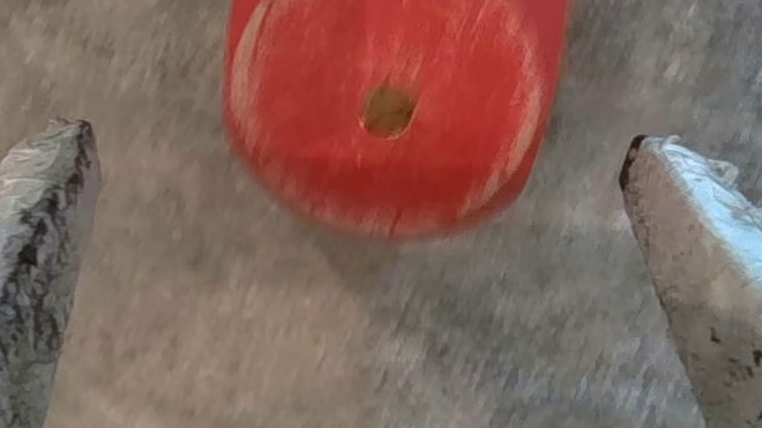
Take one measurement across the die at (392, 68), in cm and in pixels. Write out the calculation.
Physical size ~ 5.4 cm
Endpoints: (226, 43), (554, 93)
Size in pixels = sqrt((554 - 226)**2 + (93 - 43)**2) = 332 px
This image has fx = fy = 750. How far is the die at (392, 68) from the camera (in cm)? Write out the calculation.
Depth = focal length * physical size / size in pixels = 750 * 5.4 / 332 = 12.2 cm
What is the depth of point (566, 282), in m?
0.187
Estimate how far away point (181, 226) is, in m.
0.200
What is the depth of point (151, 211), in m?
0.200
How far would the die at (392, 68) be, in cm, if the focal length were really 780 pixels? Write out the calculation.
Depth = focal length * physical size / size in pixels = 780 * 5.4 / 332 = 12.7 cm
